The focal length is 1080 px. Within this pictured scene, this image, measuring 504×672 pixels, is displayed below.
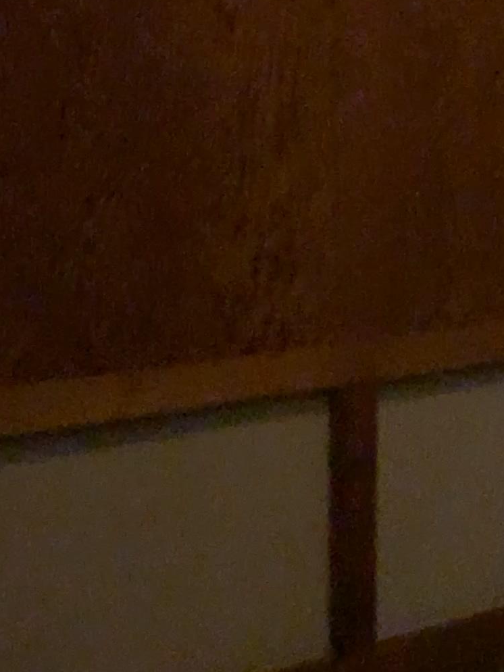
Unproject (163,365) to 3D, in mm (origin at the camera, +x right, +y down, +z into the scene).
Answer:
(-181, 60, 2219)

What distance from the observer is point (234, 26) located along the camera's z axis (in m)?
2.14

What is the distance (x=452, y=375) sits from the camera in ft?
8.42

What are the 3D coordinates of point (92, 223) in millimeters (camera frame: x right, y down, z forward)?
(-307, -216, 2097)

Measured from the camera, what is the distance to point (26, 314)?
2072mm

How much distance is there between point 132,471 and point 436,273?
0.83 m

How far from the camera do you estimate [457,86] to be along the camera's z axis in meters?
2.40

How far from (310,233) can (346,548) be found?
75 centimetres

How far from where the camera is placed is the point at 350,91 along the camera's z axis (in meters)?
2.29

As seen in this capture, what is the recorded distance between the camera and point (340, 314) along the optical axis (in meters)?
2.39

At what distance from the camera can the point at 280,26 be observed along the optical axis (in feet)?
7.17

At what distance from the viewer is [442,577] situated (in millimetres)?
2676

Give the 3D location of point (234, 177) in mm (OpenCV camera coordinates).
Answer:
(-35, -321, 2210)

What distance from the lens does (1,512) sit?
215cm
